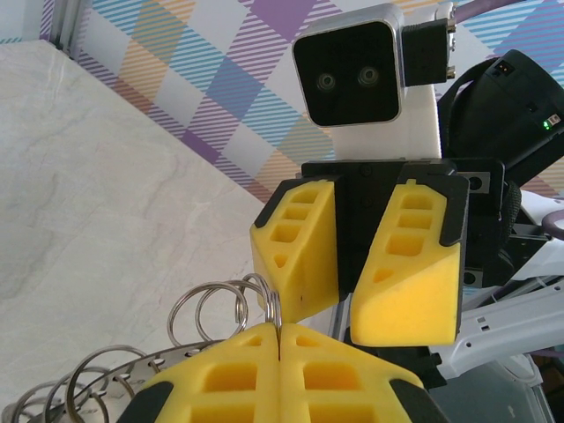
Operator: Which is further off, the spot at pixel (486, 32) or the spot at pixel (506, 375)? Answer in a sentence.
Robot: Depth comparison of the spot at pixel (486, 32) and the spot at pixel (506, 375): the farther is the spot at pixel (506, 375).
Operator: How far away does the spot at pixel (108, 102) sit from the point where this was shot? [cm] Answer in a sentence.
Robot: The distance between the lens and the spot at pixel (108, 102) is 61.8 centimeters.
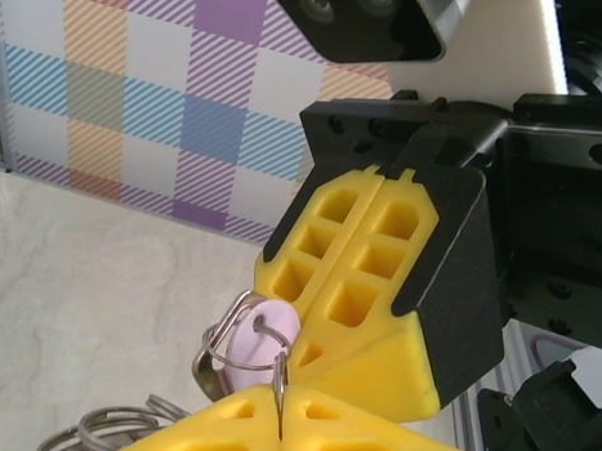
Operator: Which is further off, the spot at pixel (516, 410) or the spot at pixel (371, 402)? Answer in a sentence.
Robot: Depth comparison of the spot at pixel (516, 410) and the spot at pixel (371, 402): the farther is the spot at pixel (516, 410).
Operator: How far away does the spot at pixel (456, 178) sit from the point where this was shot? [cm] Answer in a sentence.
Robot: The distance between the lens and the spot at pixel (456, 178) is 12.0 centimeters.
